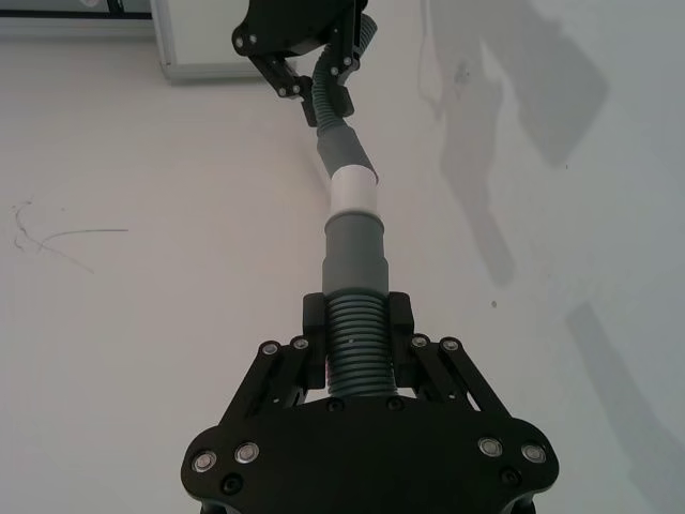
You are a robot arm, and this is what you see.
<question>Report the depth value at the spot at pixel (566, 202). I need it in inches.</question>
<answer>Roughly 9.6 in</answer>
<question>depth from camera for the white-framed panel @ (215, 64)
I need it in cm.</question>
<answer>Roughly 77.3 cm</answer>
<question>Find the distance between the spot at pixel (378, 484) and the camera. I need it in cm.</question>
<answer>Roughly 8.4 cm</answer>
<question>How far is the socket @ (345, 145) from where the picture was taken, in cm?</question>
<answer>Roughly 24.8 cm</answer>
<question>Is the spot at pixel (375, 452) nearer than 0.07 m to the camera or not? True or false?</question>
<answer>False</answer>
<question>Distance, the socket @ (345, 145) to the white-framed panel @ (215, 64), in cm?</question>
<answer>Roughly 64.5 cm</answer>
